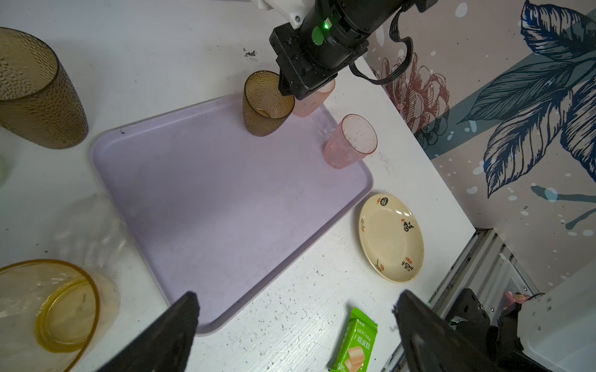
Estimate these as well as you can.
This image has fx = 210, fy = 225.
If a gripper can open just wide enough to grasp the lilac tray at (226, 199), can it open wide enough to grasp the cream plate at (390, 234)?
Answer:
yes
Should a claim that the lilac tray at (226, 199) takes up less space than the cream plate at (390, 234) be corrected?
Answer:
yes
Looking at a transparency of this image from the side where it reads correctly, is the cream plate at (390, 234) to the left or right?
Answer:
right
